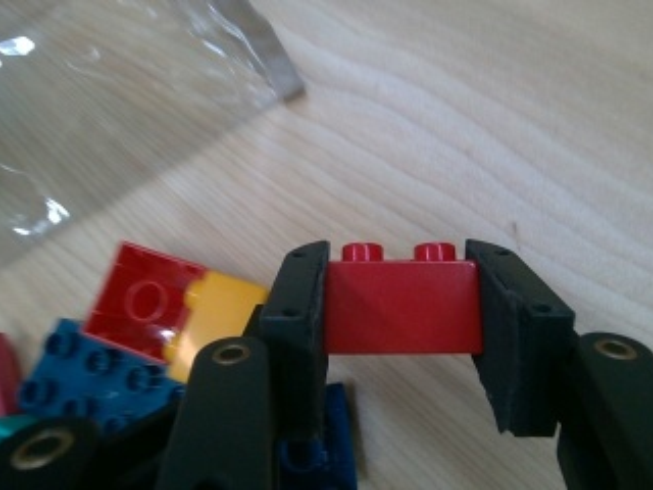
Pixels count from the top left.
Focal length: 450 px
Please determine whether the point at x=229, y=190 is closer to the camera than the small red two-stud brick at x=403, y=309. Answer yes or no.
no
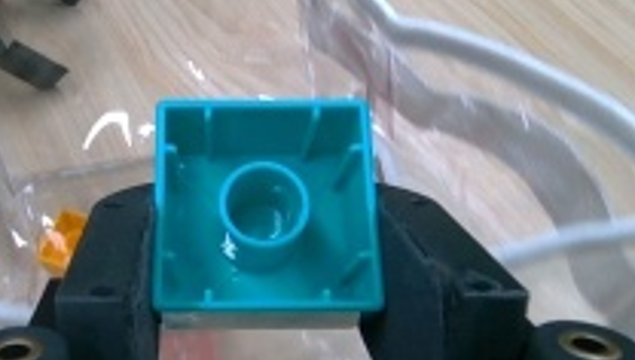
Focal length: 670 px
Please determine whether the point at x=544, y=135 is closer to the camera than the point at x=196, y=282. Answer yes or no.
no
